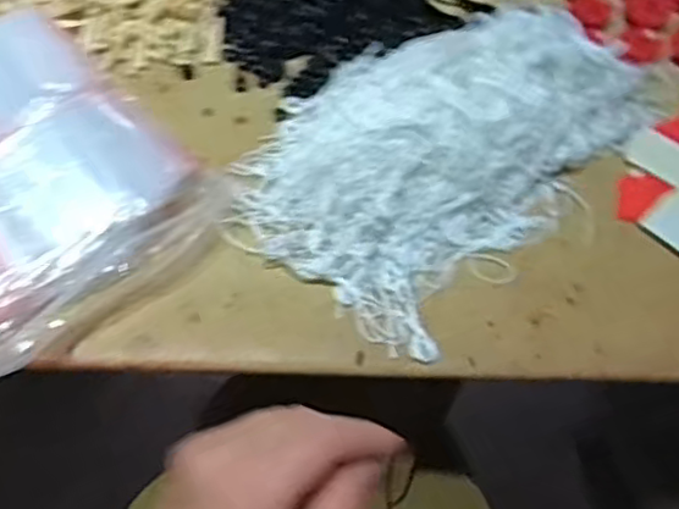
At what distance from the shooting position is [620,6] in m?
0.539

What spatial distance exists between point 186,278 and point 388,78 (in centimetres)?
16.6

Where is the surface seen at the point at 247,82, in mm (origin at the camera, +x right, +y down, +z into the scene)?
(-59, -110, 500)

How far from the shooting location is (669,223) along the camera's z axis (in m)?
0.482

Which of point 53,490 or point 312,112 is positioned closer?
point 312,112

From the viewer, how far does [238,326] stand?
0.430 m

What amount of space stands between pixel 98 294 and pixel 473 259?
8.36 inches

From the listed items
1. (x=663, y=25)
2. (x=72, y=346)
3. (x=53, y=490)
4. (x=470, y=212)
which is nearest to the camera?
(x=72, y=346)

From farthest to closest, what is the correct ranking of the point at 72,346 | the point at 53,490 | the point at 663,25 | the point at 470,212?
1. the point at 53,490
2. the point at 663,25
3. the point at 470,212
4. the point at 72,346

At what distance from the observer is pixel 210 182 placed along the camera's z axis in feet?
1.500

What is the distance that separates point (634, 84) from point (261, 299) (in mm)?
259

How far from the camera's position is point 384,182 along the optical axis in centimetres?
43.1

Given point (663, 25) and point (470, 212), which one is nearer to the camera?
point (470, 212)

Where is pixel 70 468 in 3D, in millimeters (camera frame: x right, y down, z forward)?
(-353, 281, 994)

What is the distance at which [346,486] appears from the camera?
0.342m

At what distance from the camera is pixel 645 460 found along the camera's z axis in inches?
40.59

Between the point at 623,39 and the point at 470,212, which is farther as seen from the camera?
the point at 623,39

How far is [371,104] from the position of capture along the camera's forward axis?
46.1cm

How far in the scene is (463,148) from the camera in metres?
0.443

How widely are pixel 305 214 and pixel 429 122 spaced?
84 mm

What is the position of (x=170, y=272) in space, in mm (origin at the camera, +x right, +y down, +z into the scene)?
(-95, 10, 434)

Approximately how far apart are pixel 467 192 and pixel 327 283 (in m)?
0.092

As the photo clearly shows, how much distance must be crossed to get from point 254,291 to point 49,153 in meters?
0.140
